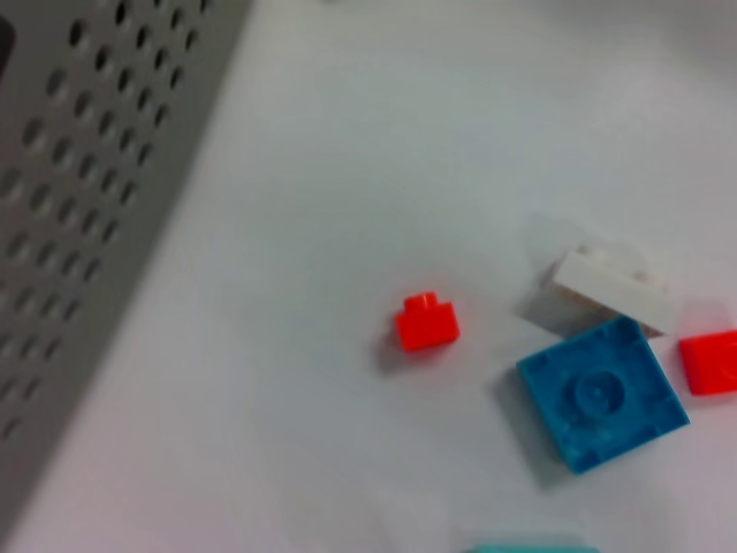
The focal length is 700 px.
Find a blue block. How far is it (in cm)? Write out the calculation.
Position in the image: (605, 398)
Edges: (544, 420), (659, 366)
Span in the image = √((659 − 544)² + (420 − 366)²) = 127 px
True span ≈ 3.2 cm
Depth = focal length × true span / span in the image = 700 × 3.2 / 127 = 17.6 cm
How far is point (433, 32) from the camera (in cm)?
21.0
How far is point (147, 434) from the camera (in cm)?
20.0
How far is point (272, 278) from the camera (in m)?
0.20
